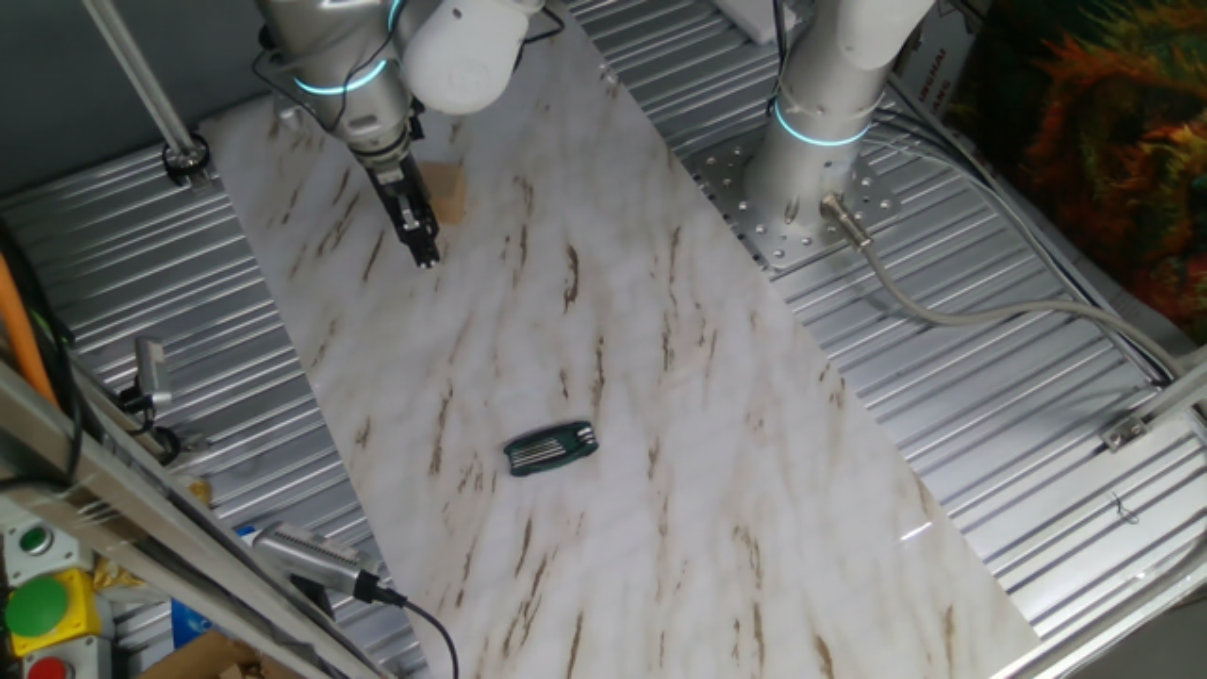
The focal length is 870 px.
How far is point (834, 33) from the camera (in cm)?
94.5
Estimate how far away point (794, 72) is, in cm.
103.5
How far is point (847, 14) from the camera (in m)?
0.90
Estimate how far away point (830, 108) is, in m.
1.04
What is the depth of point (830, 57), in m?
0.98
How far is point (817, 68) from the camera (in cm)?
100.0
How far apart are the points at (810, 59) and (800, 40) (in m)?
0.03
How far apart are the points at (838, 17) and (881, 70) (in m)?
0.11
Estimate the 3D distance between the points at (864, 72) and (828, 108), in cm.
6.3
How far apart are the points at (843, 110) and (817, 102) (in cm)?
3.3
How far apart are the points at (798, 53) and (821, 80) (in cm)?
4.3
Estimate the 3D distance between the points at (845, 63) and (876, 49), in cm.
3.4
